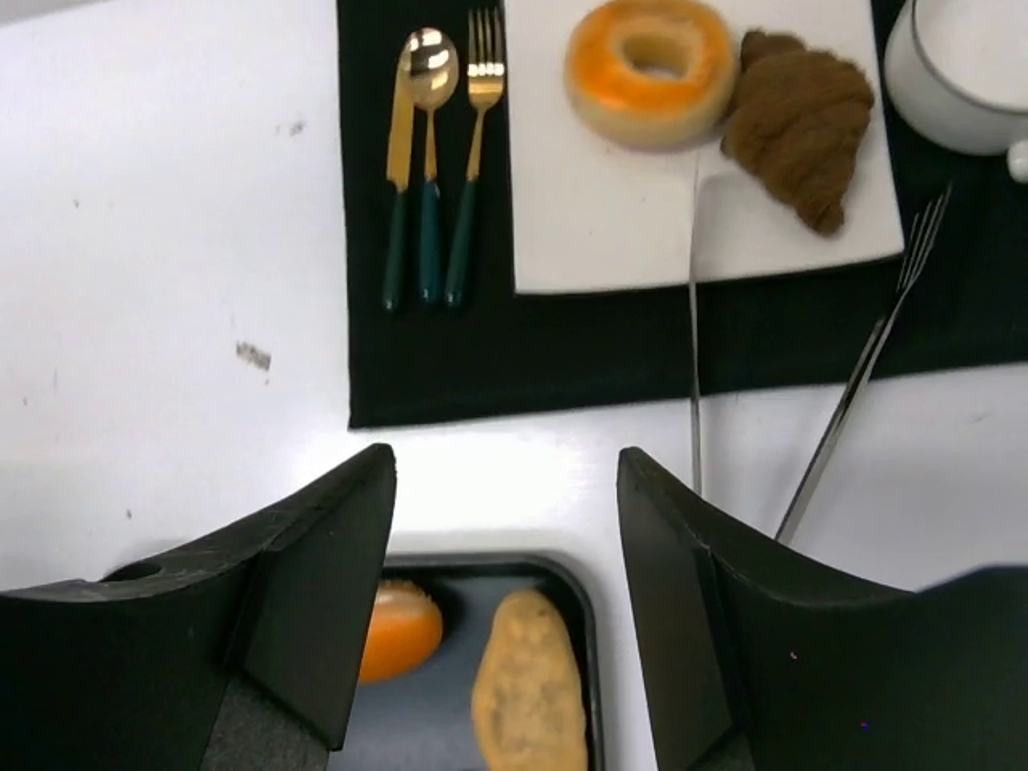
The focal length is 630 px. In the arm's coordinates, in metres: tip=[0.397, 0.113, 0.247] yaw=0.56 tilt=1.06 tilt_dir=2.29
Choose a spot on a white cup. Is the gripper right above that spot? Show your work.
White cup: pixel (954, 52)
Going straight down, the gripper lands at: (619, 476)
Gap right in the image: about 0.177 m
Gap up in the image: about 0.212 m
Image right, in the arm's axes = (cos(yaw), sin(yaw)) = (cos(0.56), sin(0.56)) = (0.847, 0.531)
Image up, in the arm's axes = (-sin(yaw), cos(yaw)) = (-0.531, 0.847)
Move = gap right * image right + gap up * image up = 0.177 * (0.847, 0.531) + 0.212 * (-0.531, 0.847) = (0.037, 0.274) m
Goal = tip + move = (0.397, 0.113) + (0.037, 0.274) = (0.434, 0.387) m
Distance to move = sqrt(0.037^2 + 0.274^2) = 0.276 m
Lined up (within 0.02 m)? 0.276 >= 0.02, so no
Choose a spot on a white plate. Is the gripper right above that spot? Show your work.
White plate: pixel (601, 208)
Going straight down, the gripper lands at: (619, 476)
Gap right in the image: about -0.007 m
Gap up in the image: about 0.158 m
Image right, in the arm's axes = (cos(yaw), sin(yaw)) = (cos(0.56), sin(0.56)) = (0.847, 0.531)
Image up, in the arm's axes = (-sin(yaw), cos(yaw)) = (-0.531, 0.847)
Move = gap right * image right + gap up * image up = -0.007 * (0.847, 0.531) + 0.158 * (-0.531, 0.847) = (-0.090, 0.130) m
Goal = tip + move = (0.397, 0.113) + (-0.090, 0.130) = (0.307, 0.243) m
Distance to move = sqrt((-0.090)^2 + 0.130^2) = 0.158 m
Lined up (within 0.02 m)? 0.158 >= 0.02, so no
